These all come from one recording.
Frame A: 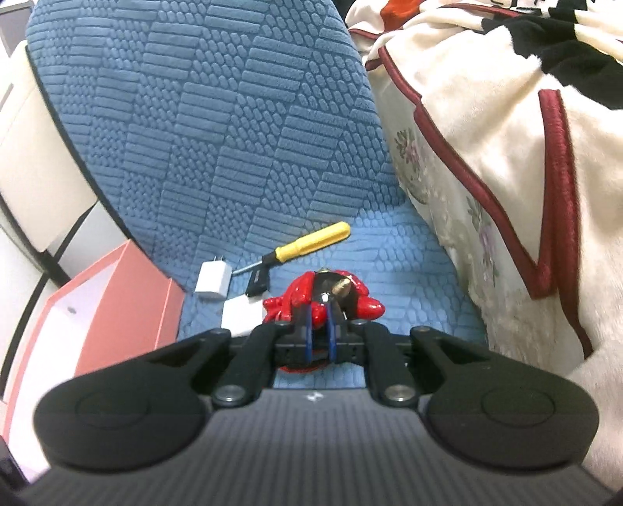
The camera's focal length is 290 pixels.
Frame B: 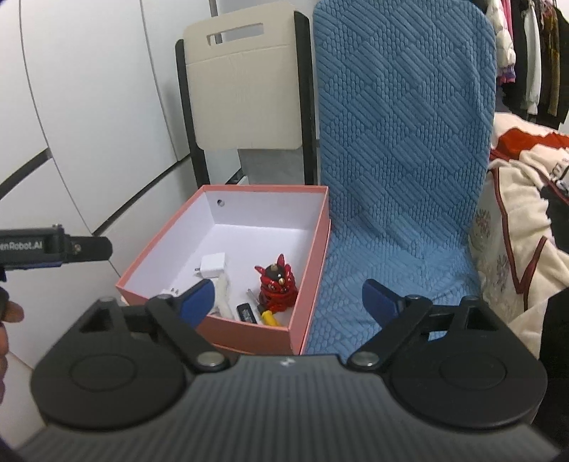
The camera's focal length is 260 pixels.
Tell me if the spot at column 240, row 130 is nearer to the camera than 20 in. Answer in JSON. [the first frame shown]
{"result": true}
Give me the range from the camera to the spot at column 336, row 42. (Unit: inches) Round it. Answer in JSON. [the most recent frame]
{"result_in": 16}
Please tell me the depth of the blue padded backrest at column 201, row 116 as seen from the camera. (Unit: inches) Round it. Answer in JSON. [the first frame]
{"result_in": 11}
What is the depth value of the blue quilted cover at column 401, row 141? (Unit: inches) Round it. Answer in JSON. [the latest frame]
{"result_in": 18}
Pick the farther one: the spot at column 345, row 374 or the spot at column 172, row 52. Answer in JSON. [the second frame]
{"result": "spot at column 172, row 52"}
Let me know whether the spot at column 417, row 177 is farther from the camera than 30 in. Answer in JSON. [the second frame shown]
{"result": false}
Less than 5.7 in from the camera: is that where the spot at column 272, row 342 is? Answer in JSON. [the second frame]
{"result": false}
